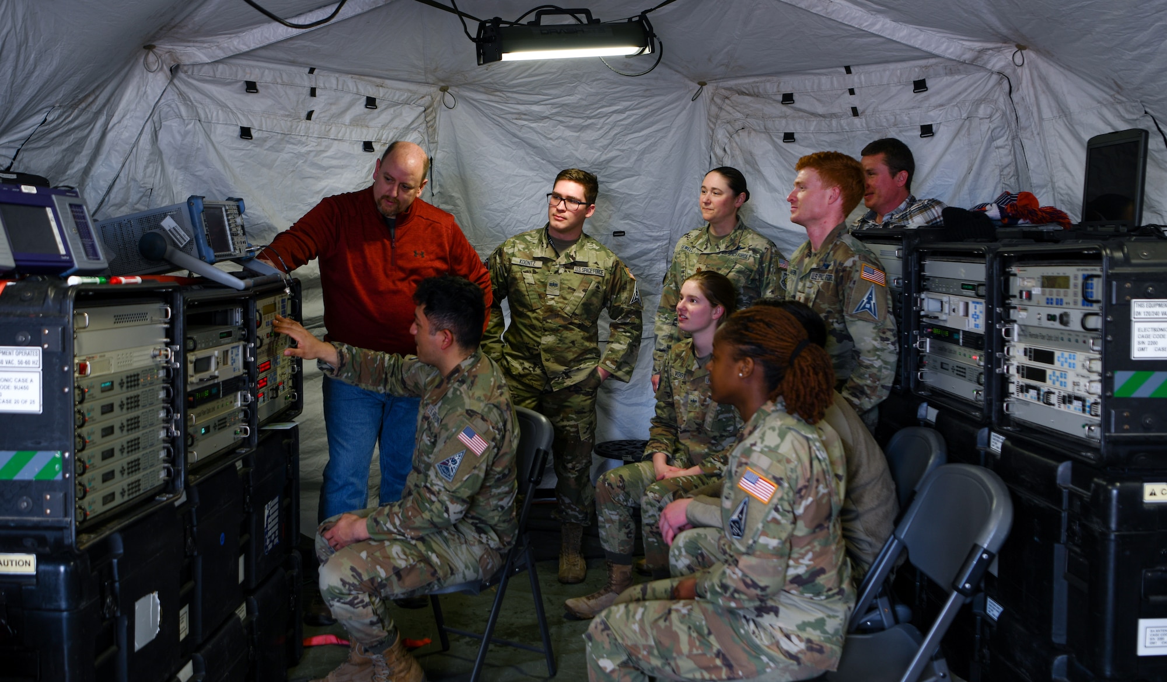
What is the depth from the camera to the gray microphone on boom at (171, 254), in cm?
247.9
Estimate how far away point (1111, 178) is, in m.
2.85
